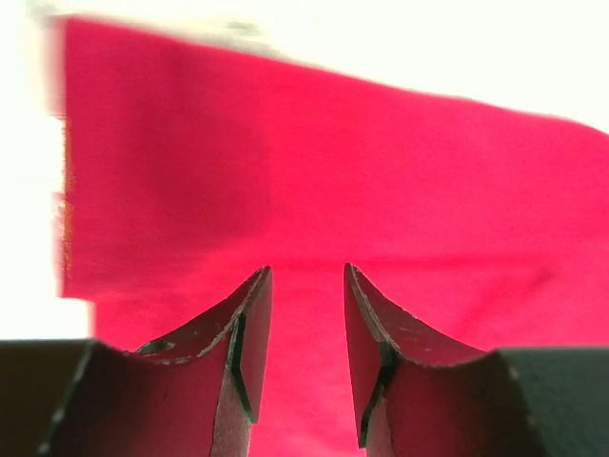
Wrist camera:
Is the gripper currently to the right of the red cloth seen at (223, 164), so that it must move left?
Yes.
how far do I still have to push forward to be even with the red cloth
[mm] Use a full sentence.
The remaining forward travel before the fingers are even with the red cloth is 41 millimetres.
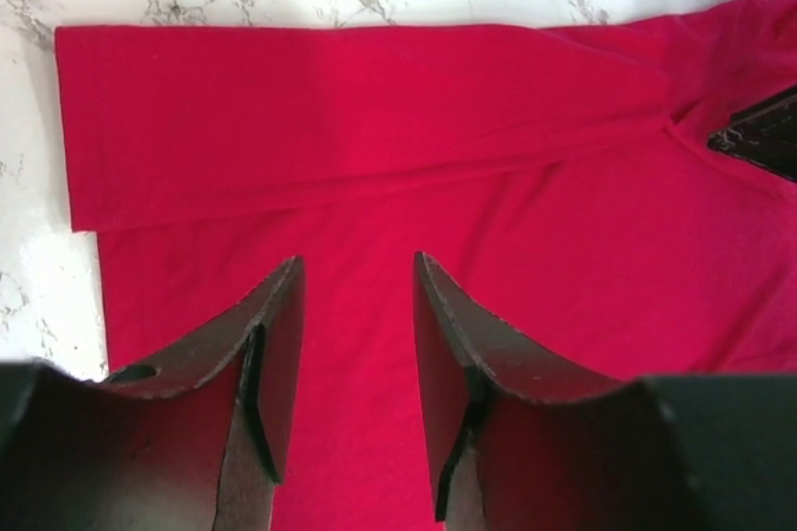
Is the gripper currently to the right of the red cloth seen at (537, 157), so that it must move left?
No.
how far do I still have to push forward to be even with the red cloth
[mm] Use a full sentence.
The remaining forward travel before the fingers are even with the red cloth is 180 millimetres.
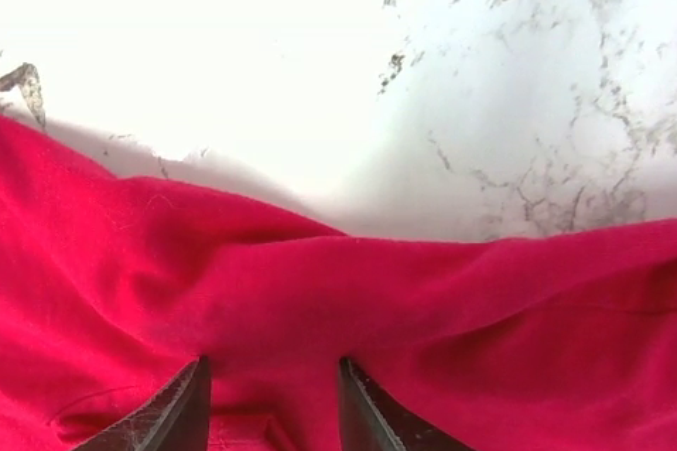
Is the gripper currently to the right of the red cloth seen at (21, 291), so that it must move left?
Yes.
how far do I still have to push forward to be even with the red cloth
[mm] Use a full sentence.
The remaining forward travel before the fingers are even with the red cloth is 24 millimetres.
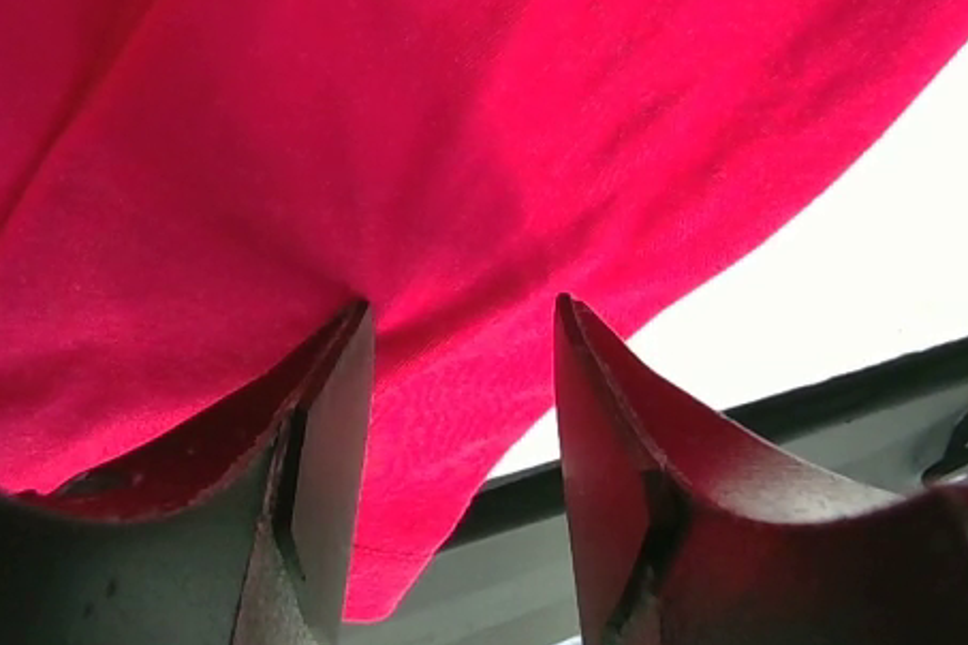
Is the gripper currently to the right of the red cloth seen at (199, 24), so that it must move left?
Yes.
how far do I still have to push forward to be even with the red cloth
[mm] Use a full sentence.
The remaining forward travel before the fingers are even with the red cloth is 12 millimetres.
